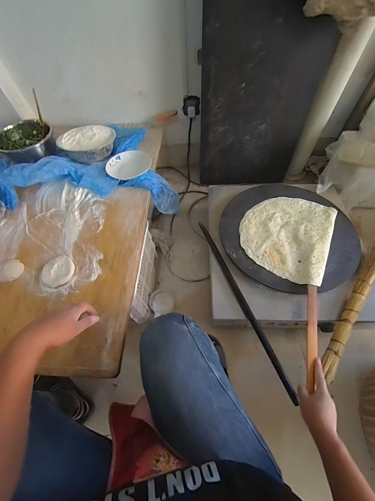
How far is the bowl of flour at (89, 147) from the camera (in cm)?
93.4
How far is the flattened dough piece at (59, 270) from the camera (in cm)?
64.8
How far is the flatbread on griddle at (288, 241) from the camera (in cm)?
79.6
